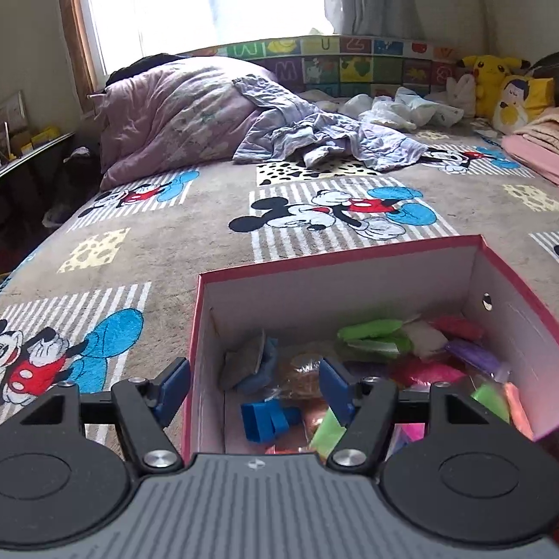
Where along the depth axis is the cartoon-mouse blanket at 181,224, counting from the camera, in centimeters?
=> 61.5 cm.
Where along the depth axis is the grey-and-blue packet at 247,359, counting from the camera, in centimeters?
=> 28.5 cm.
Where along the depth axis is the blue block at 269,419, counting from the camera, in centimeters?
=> 23.0 cm.
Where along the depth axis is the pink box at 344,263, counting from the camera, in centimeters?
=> 27.0 cm.
